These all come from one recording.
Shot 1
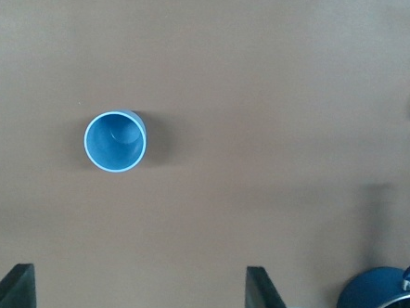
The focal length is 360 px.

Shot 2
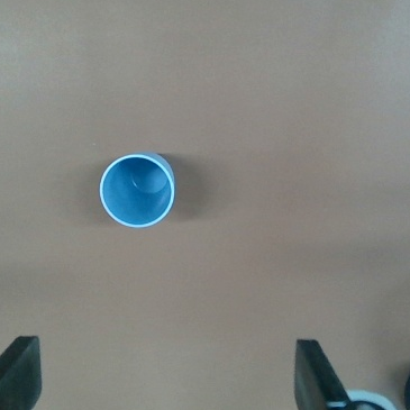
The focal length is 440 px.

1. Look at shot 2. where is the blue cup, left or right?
Left
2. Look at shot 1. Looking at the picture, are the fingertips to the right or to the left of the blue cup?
Right
